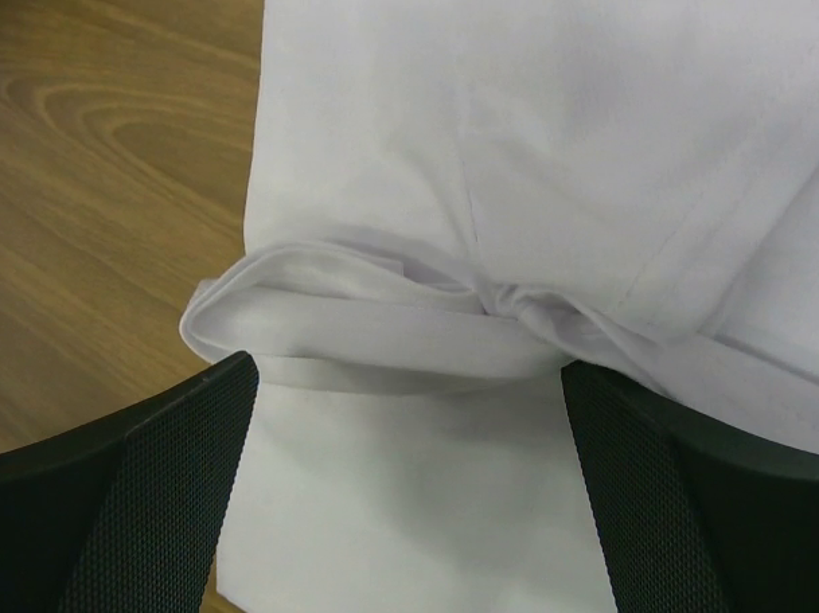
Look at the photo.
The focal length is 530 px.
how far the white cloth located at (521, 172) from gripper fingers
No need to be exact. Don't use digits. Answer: Six centimetres
